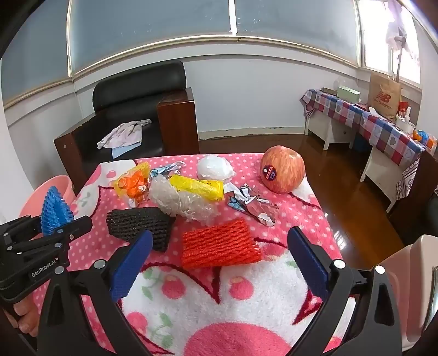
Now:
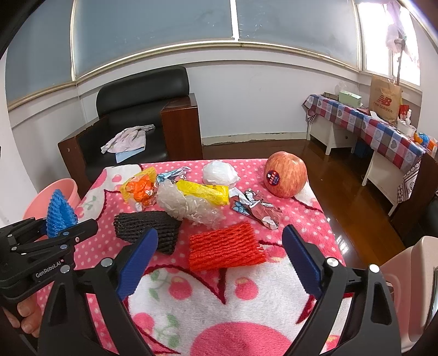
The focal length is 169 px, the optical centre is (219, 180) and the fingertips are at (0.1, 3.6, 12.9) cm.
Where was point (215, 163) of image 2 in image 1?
[210, 157]
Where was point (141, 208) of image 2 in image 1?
[135, 205]
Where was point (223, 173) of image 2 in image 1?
[218, 168]
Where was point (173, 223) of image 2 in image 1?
[166, 219]
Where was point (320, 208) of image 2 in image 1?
[318, 204]
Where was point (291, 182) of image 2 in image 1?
[288, 177]
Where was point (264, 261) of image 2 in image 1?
[260, 260]
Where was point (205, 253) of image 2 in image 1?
[198, 251]
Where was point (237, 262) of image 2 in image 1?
[231, 260]
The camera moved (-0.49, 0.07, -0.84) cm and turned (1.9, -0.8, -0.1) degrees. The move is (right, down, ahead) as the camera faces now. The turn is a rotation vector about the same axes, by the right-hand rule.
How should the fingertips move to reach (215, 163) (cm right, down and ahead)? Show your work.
Same point in image 1: (210, 157)
Lens distortion: small
With the camera's turn undone = (210, 157) rotated by (-1.9, 0.8, 0.1) degrees = (212, 163)
Parallax in x = 212 - 215 = -3 px, too small to triangulate
Estimated depth ≈ 29.2 cm
Right of the camera = (x - centre x) · depth / focal length = (215 - 219) · 29.2 / 169 = -0.7 cm
Down from the camera = (y - centre y) · depth / focal length = (163 - 180) · 29.2 / 169 = -2.9 cm
From the fingertips = (right, down, depth) - fingertips = (-0.7, -2.9, 29.2) - (0.1, 3.6, 12.9) = (-0.8, -6.5, 16.3) cm
Between the fingers? no
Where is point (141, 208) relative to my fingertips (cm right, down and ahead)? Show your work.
Same point in image 1: (135, 205)
Lens distortion: too large to triangulate
Estimated depth ≈ 26.6 cm
Right of the camera ≈ -13.2 cm
Down from the camera ≈ 4.8 cm
From the fingertips = (right, down, depth) - fingertips = (-13.2, 4.8, 26.6) - (0.1, 3.6, 12.9) = (-13.3, 1.2, 13.7) cm
Between the fingers? no
